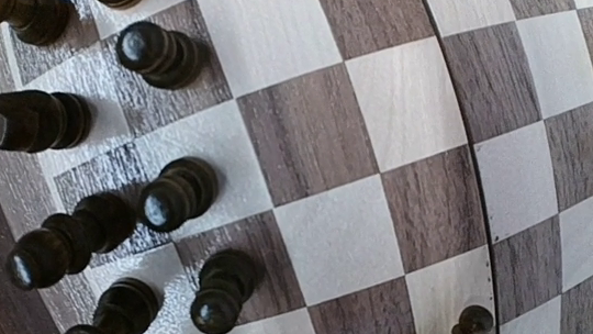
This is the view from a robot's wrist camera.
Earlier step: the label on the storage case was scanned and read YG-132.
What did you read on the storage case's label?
The label on the storage case read YG-132.
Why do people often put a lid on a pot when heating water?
A lid keeps the heat in, so the water boils sooner.
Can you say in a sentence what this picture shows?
It shows a close view from above of a chessboard with dark chess pieces grouped mostly on the left.
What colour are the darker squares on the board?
The darker squares are greyish brown.
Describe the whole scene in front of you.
I'm looking down at a wooden chessboard with alternating light and dark squares and a dark seam running across it. Several dark, glossy chess pieces stand on the left side, and the top of another dark piece shows at the bottom edge. Most of the squares in the middle and on the right are empty.
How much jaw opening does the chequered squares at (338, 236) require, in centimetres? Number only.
3.0
